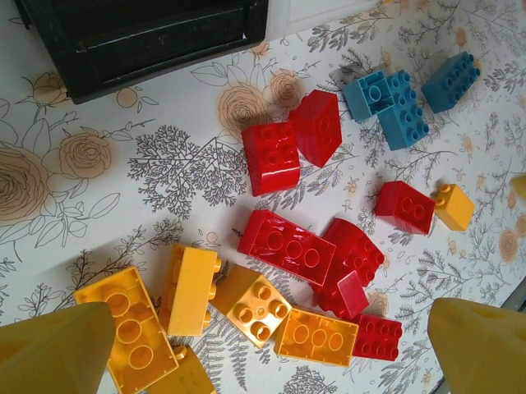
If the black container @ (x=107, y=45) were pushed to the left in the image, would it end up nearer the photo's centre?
No.
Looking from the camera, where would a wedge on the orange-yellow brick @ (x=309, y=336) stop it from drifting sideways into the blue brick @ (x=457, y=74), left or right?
Right.
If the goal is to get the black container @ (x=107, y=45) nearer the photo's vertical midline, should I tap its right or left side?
Left.
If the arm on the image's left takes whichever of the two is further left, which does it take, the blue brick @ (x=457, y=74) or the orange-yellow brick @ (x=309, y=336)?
The orange-yellow brick.
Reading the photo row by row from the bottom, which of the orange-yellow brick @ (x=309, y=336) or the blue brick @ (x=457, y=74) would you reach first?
The orange-yellow brick.
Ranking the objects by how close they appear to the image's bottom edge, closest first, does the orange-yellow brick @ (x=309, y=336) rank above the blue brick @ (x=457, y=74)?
Yes.
